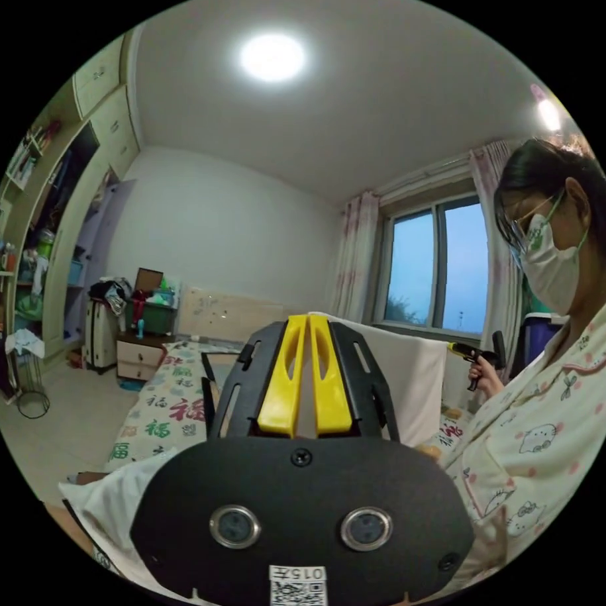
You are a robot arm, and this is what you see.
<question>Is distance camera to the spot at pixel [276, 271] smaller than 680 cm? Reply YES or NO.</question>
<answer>YES</answer>
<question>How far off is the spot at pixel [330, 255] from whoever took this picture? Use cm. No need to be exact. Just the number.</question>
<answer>362</answer>
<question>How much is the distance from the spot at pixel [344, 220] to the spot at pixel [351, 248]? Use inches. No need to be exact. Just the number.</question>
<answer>32</answer>
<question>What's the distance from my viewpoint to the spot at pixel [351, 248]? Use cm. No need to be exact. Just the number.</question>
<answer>306</answer>
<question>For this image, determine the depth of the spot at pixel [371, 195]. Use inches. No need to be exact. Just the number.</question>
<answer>116</answer>
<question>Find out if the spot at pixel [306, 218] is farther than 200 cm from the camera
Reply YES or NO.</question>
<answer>YES</answer>
